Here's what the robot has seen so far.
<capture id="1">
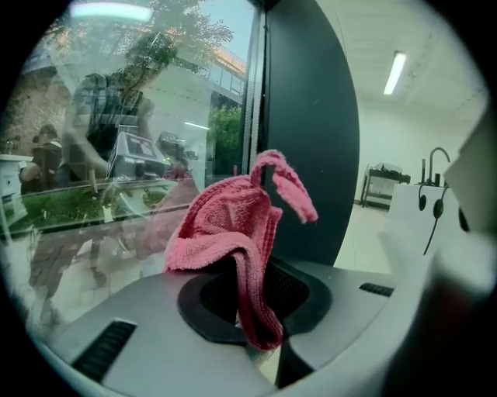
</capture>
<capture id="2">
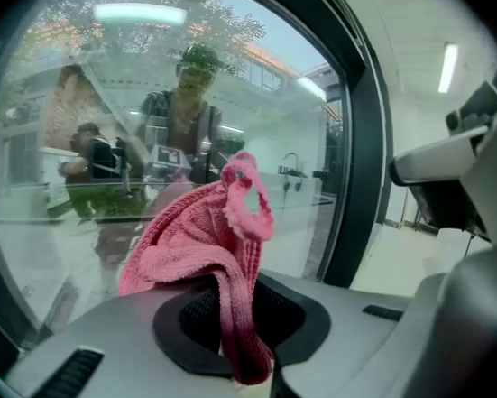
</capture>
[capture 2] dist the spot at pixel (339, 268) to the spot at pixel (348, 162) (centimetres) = 33.8
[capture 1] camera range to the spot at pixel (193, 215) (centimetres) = 8.4
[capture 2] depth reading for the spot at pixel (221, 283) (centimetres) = 7.5
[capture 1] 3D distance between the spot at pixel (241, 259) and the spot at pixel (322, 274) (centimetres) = 5.2
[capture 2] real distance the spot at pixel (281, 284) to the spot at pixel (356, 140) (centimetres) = 45.7
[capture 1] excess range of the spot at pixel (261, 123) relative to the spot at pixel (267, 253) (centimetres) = 3.6
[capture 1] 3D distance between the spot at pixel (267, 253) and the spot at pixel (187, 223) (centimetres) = 6.4
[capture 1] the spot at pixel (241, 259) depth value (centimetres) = 7.4
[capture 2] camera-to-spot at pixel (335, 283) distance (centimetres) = 38.5
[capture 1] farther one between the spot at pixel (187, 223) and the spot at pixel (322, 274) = spot at pixel (187, 223)
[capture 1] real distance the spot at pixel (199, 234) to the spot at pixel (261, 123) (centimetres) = 12.6
